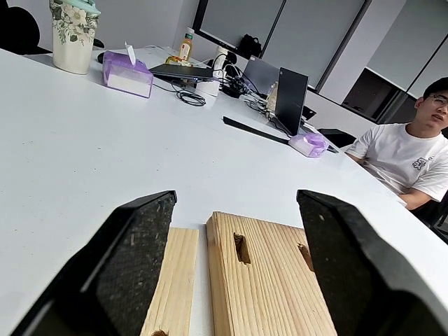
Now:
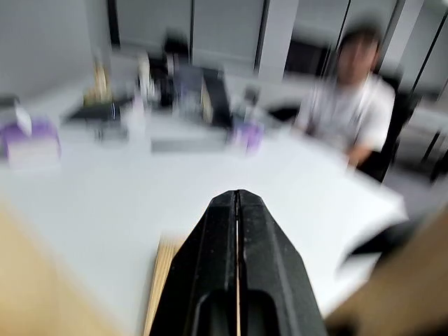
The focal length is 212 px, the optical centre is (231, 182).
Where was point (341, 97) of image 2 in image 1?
[408, 142]
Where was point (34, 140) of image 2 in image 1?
[133, 73]
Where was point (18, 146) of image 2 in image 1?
[118, 73]
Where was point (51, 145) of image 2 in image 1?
[144, 84]
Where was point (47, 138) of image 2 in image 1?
[143, 77]
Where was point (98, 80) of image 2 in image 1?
[181, 52]
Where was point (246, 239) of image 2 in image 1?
on the gripper
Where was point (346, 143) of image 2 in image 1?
[397, 189]
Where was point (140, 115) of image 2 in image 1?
[215, 92]
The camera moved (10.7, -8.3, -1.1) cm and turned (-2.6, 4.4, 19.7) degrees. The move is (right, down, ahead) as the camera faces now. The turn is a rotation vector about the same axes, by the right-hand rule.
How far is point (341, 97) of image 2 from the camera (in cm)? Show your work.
Match in image 1: (408, 142)
Lens distortion: small
Corrected for the turn = (408, 142) rotated by (2.6, -4.4, -19.7) degrees = (361, 82)
Disparity in x = 361 - 341 = 20 px
Pixels from centre = 361 - 231 = 130 px
Depth = (focal length * move right - pixels from centre * move ahead) / disparity = (212 * 10.7 - 130 * (-1.1)) / 20 = (2268.4 - (-143)) / 20 = 2411.4 / 20 = 120.6 cm
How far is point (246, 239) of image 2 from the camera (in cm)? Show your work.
Match in image 1: it moves with the camera, so can't triangulate
Estimated depth: about 6.3 cm
